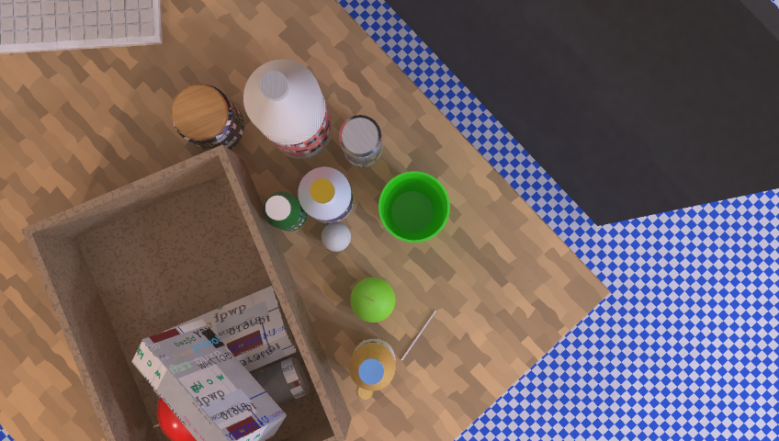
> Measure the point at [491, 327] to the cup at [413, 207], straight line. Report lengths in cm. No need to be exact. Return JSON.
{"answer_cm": 19}
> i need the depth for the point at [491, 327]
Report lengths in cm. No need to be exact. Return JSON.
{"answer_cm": 133}
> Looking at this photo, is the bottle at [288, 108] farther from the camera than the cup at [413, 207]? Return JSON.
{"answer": false}
